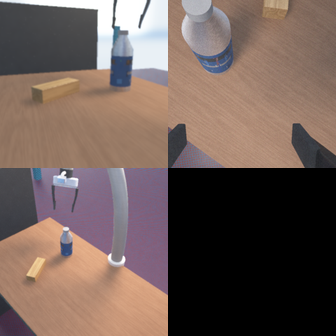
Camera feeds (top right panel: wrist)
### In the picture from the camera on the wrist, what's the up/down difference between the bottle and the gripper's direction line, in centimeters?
up 9.3 cm

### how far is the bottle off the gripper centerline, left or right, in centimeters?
left 3.9 cm

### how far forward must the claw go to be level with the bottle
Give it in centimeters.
8.1 cm

